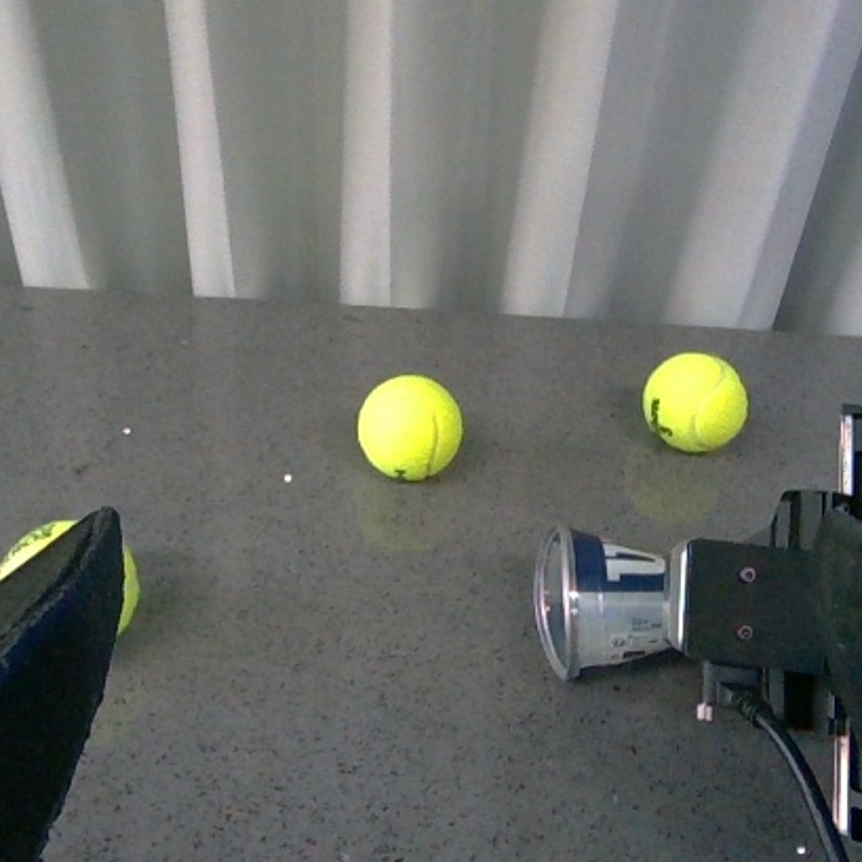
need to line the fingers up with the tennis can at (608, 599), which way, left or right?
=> right
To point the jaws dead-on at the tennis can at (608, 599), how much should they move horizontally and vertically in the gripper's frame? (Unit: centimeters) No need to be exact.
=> 9 centimeters right; 21 centimeters down
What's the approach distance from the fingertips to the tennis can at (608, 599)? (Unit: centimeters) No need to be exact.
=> 20 centimeters
